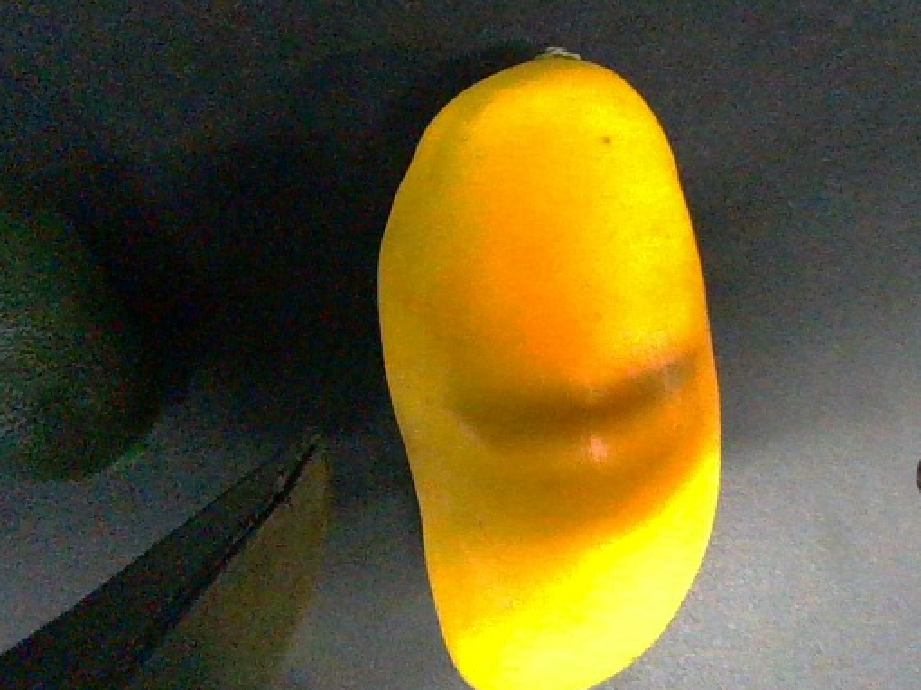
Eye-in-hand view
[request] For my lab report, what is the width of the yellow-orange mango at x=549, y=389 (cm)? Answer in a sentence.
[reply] I'd estimate 5.6 centimeters.
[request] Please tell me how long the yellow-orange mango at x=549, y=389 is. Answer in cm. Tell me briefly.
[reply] About 10.6 centimeters.
